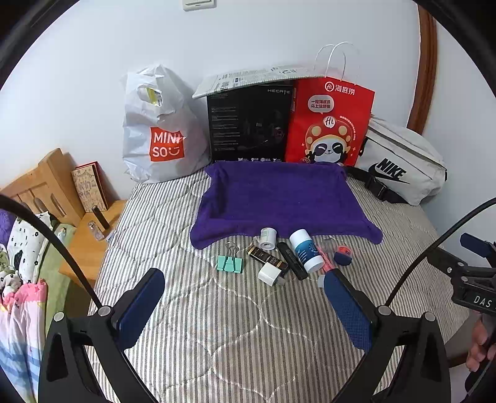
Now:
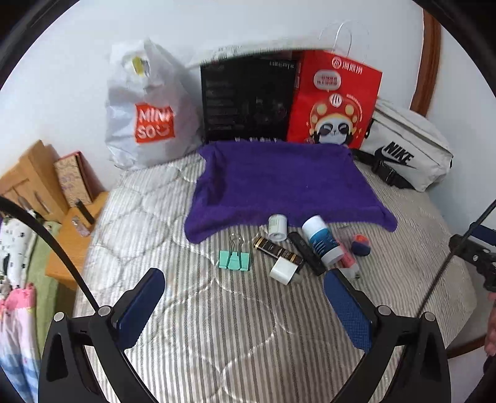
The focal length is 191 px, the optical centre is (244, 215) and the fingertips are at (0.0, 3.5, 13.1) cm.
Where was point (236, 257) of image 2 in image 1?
[231, 261]
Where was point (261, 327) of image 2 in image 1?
[248, 319]
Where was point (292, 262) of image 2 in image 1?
[277, 268]
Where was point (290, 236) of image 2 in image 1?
[278, 245]
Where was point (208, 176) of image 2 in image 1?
[212, 193]
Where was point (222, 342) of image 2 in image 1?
[214, 330]
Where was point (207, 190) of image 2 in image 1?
[211, 205]
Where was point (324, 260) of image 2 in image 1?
[306, 267]
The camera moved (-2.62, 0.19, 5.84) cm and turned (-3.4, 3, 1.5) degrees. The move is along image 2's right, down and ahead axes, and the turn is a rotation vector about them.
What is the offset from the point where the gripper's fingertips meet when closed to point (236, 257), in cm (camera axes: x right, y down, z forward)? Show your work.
Same point in image 1: (231, 261)
Lens distortion: small
With the camera's turn undone = (231, 261) rotated by (3.4, -3, -1.5) degrees = (222, 250)
Disparity in x = 222 - 236 = -14 px
Pixels from centre = 222 - 244 = -22 px
Depth = (focal length * move right - pixels from centre * move ahead) / disparity = (191 * (-2.62) - (-22) * 5.84) / (-14) = (-500.42 - (-128.48)) / (-14) = -371.94 / (-14) = 26.6 cm
Right of the camera ~ -1.1 cm
Down from the camera ~ 6.0 cm
From the fingertips = (right, down, depth) - fingertips = (-1.1, 6.0, 26.6) - (0.0, 3.5, 13.1) = (-1.1, 2.5, 13.5) cm
Between the fingers? no
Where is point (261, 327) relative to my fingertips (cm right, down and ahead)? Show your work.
Same point in image 1: (248, 319)
Lens distortion: significant, but it mostly cancels in the depth
With the camera's turn undone = (248, 319) rotated by (3.4, -3, -1.5) degrees = (241, 305)
Disparity in y = 305 - 327 = -22 px
Pixels from centre = 305 - 215 = 90 px
Depth = (focal length * move down - pixels from centre * move ahead) / disparity = (191 * 0.19 - 90 * 5.84) / (-22) = (36.29 - 525.6) / (-22) = -489.31 / (-22) = 22.2 cm
Right of the camera ~ 2.2 cm
Down from the camera ~ 14.8 cm
From the fingertips = (right, down, depth) - fingertips = (2.2, 14.8, 22.2) - (0.0, 3.5, 13.1) = (2.2, 11.3, 9.1) cm
Between the fingers? no
